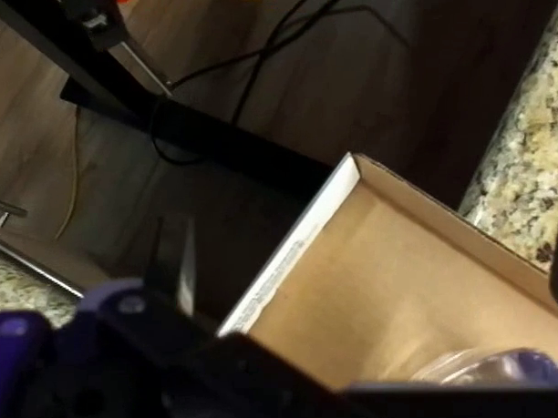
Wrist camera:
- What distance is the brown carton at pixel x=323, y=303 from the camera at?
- 38.4 cm
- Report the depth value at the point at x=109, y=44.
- 39.9 cm
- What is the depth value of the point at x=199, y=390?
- 9.0 cm
